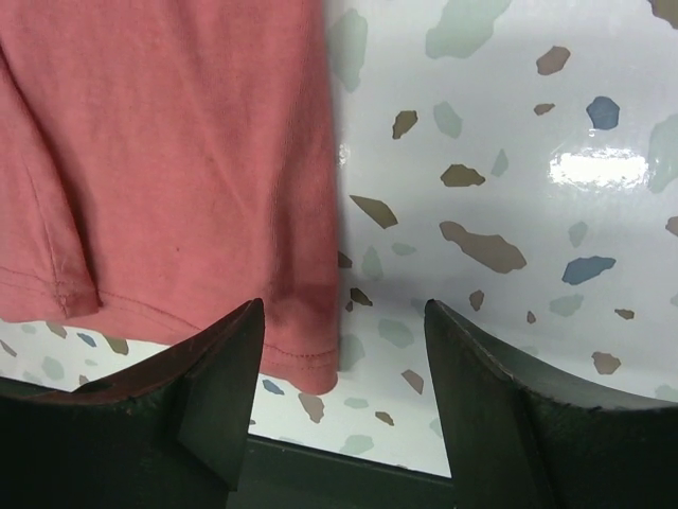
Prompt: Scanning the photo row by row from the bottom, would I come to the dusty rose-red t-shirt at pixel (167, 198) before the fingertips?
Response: Nope.

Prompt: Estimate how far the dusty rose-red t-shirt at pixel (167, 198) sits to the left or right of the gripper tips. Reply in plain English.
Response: 2.7 in left.

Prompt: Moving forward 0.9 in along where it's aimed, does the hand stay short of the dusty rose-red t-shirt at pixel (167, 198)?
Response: Yep.

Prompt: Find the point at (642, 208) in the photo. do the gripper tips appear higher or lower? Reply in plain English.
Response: The gripper tips are lower in the photo.

